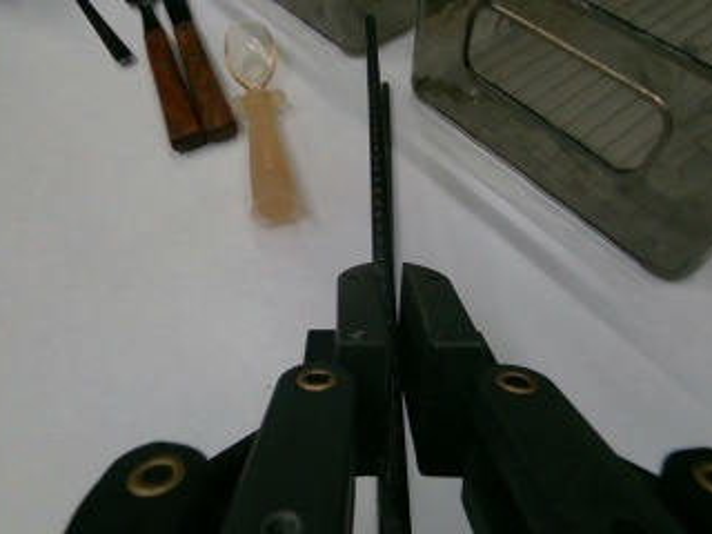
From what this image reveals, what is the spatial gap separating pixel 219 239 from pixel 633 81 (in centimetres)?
16.1

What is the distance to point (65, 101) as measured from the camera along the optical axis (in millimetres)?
259

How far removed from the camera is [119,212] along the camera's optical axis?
216mm

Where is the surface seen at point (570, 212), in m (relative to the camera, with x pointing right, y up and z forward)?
(0.090, 0.023, 0.205)

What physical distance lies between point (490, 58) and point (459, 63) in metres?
0.02

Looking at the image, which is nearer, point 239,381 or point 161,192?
point 239,381

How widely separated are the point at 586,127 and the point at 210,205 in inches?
6.11

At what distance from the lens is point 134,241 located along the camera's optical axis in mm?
207

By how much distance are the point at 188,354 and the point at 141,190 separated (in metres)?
0.09

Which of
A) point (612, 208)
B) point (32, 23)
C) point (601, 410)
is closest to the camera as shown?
point (601, 410)

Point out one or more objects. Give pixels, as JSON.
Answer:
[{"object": "black chopstick", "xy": [374, 143]}, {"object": "small clear plastic spoon", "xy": [268, 167]}]

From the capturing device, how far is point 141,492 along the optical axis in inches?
2.02

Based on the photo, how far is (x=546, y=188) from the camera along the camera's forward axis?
209mm

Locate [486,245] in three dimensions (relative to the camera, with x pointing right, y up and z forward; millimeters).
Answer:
(52, 9, 197)

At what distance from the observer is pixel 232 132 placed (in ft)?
0.76

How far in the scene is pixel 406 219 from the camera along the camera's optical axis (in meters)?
0.21

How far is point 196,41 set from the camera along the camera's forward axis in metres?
0.27

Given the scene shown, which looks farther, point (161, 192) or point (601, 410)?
point (161, 192)
